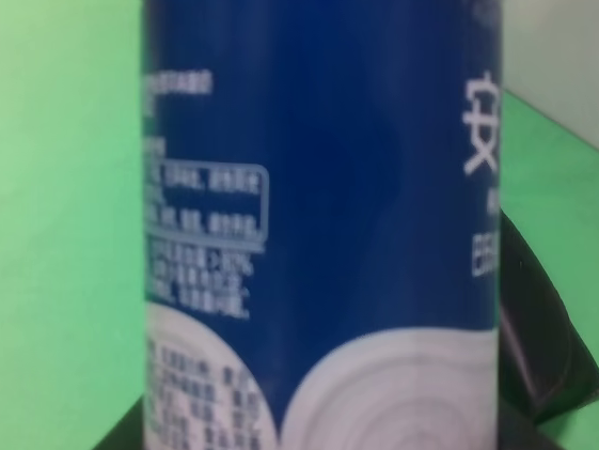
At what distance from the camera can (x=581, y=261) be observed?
507 mm

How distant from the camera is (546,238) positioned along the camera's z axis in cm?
51.5

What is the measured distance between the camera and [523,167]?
1.816 feet

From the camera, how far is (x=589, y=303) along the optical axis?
48.6 cm

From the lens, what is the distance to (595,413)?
0.44 metres
